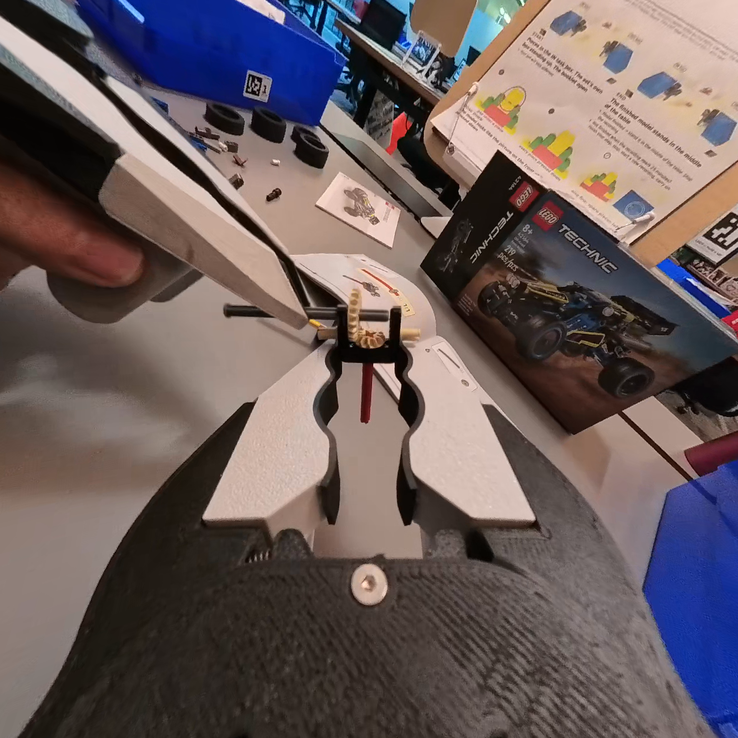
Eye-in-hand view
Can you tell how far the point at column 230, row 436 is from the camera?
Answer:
0.081 m.
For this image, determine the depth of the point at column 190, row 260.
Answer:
0.091 m.
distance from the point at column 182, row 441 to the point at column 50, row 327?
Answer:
0.088 m.
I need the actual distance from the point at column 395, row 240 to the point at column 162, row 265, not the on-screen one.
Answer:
0.360 m.
